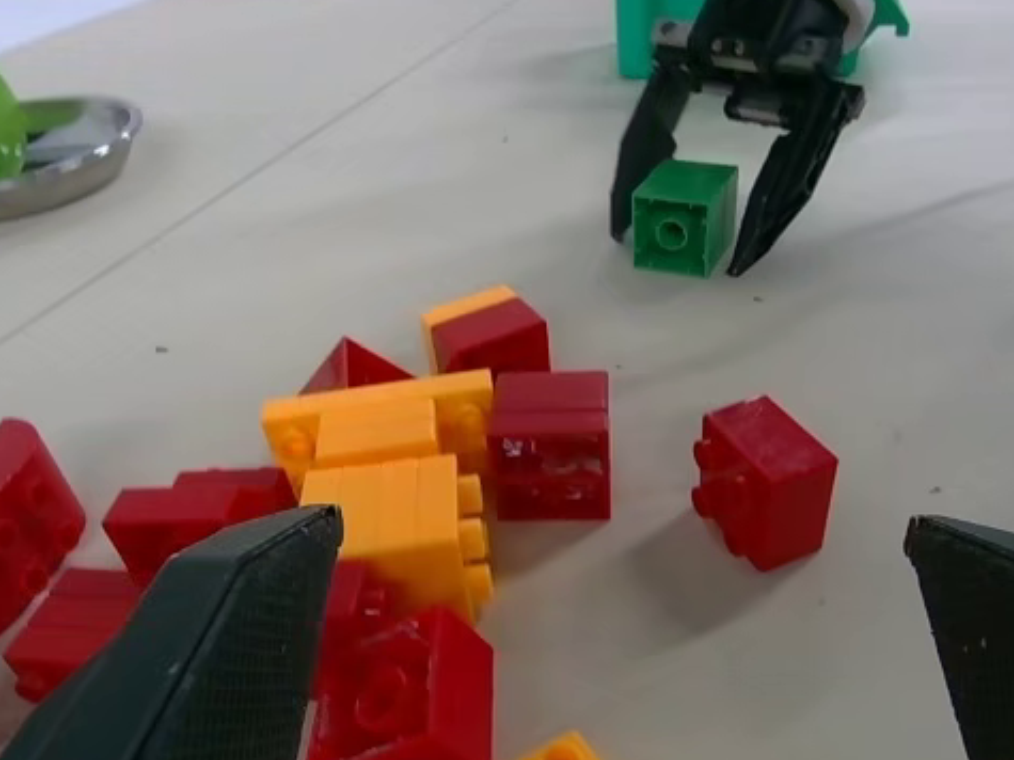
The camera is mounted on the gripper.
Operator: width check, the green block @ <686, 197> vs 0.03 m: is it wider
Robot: yep
